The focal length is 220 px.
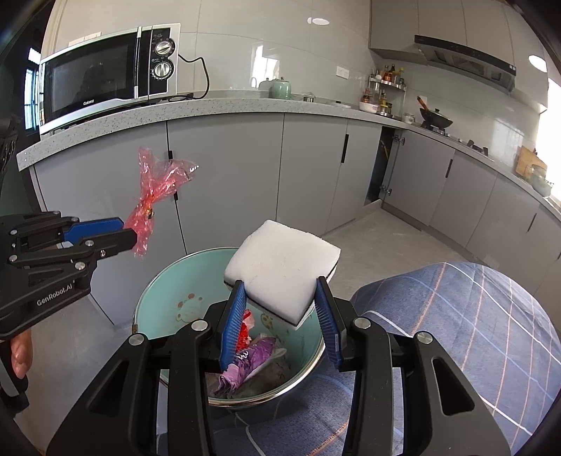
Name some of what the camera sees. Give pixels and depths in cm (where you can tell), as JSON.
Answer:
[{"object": "microwave", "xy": [105, 77]}, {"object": "white sponge block", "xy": [281, 263], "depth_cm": 12.6}, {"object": "blue checked cloth", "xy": [473, 316]}]

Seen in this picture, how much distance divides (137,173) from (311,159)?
2.174 feet

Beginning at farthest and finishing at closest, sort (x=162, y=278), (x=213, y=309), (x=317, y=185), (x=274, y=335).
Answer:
1. (x=317, y=185)
2. (x=274, y=335)
3. (x=162, y=278)
4. (x=213, y=309)

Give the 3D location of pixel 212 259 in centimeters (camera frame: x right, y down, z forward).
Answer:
(-9.6, 4.4, 30.9)

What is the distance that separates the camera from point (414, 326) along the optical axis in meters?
0.19

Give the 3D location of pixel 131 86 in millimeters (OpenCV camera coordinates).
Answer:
(-413, -406, 405)

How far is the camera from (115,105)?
1.356ft

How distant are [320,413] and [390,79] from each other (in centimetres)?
236.1

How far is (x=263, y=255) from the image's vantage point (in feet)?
0.43

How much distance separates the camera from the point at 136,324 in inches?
7.24

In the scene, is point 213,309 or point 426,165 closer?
point 213,309

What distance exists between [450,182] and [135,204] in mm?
1820

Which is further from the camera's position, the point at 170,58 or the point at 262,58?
the point at 262,58

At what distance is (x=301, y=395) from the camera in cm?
14.5

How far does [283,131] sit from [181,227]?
47.2cm

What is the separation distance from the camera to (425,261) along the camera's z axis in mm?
1217

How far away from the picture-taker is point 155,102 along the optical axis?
0.52 m

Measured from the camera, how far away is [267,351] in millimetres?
288
